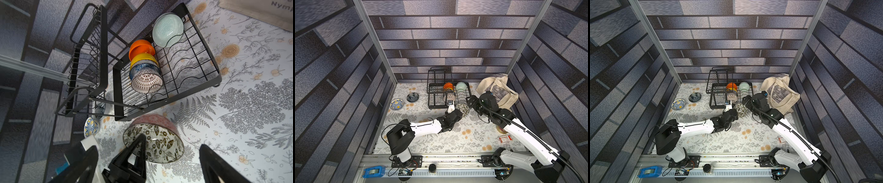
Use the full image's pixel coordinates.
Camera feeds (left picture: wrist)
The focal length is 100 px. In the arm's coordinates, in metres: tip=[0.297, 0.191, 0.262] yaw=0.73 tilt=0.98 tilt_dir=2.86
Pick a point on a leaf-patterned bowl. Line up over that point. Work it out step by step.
Leaf-patterned bowl: at (162, 147)
Going straight down, the gripper lands at: (206, 136)
Gap right in the image ~ -0.080 m
Gap up in the image ~ -0.022 m
Image right, in the arm's axes = (cos(yaw), sin(yaw)) = (cos(0.73), sin(0.73)) = (0.745, 0.667)
Image up, in the arm's axes = (-sin(yaw), cos(yaw)) = (-0.667, 0.745)
Move = gap right * image right + gap up * image up = -0.080 * (0.745, 0.667) + (-0.022) * (-0.667, 0.745) = (-0.045, -0.070) m
Target = tip + move = (0.297, 0.191) + (-0.045, -0.070) = (0.252, 0.121) m
Distance to move = sqrt((-0.045)**2 + (-0.070)**2) = 0.083 m
Lined up before the move (within 0.02 m)? 0.083 >= 0.02, so no
